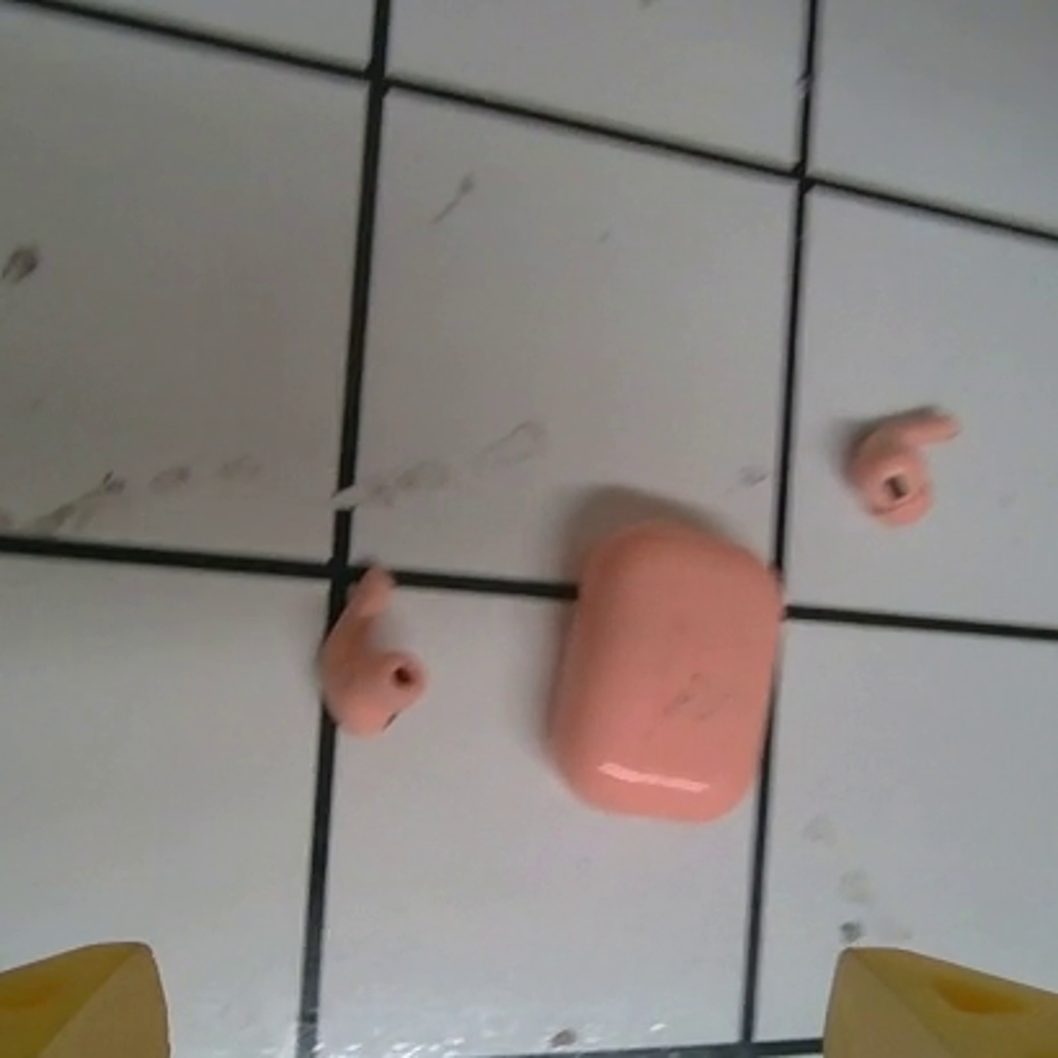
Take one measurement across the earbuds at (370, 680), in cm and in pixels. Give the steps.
True size: about 2.6 cm
Edge pixels: (345, 605), (387, 727)
Size in the image = sqrt((387 - 345)^2 + (727 - 605)^2) = 129 px
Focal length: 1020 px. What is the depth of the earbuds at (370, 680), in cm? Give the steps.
Depth = focal length * true size / size in the image = 1020 * 2.6 / 129 = 20.6 cm
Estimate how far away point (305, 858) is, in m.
0.202
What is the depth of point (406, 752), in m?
0.207
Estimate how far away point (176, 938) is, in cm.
19.4
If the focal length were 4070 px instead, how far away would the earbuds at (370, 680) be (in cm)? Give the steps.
Depth = focal length * true size / size in the image = 4070 * 2.6 / 129 = 82.0 cm
